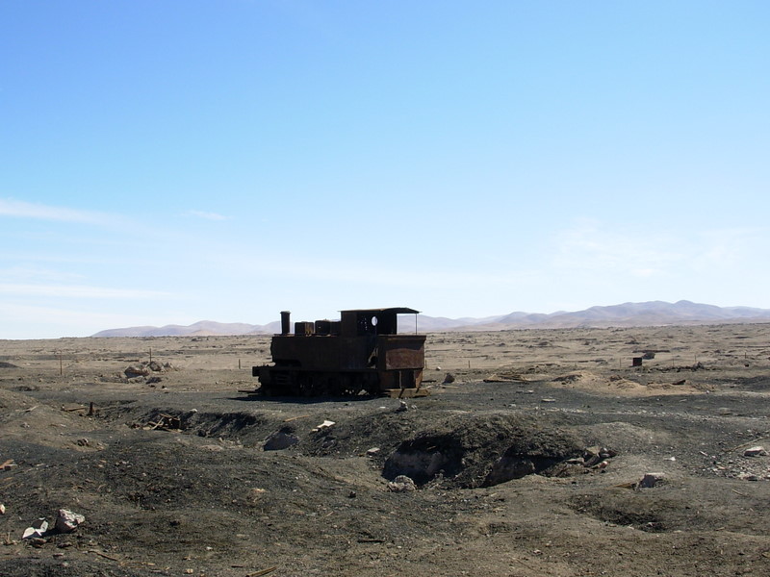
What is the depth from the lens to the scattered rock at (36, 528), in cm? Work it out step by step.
Edge pixels: (22, 539), (48, 521)
True size across the view ≈ 41.5 cm
Size in the image = √((48 − 22)² + (539 − 521)²) = 32 px
Focal length ≈ 740 px
Distance = focal length × true size ÷ size in the image = 740 × 41.5 ÷ 32 = 959.7 cm
